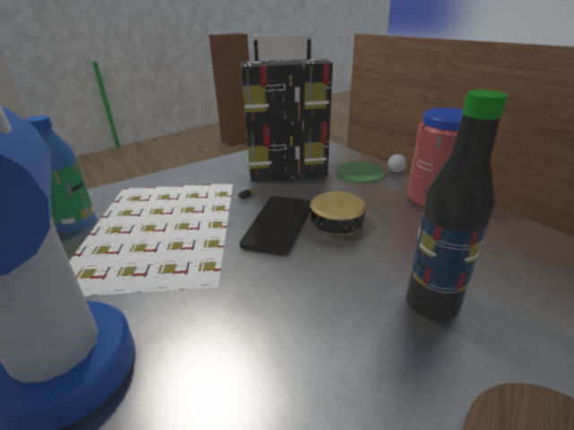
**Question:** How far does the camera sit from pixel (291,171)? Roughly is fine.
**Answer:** 69 centimetres.

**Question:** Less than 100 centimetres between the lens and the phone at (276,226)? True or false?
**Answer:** True.

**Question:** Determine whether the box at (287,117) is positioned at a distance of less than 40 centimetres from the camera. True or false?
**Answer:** False.

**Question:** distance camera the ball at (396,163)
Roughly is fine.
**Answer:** 69 centimetres from the camera.

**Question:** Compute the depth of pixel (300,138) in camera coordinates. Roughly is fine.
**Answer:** I'd estimate 66 centimetres.

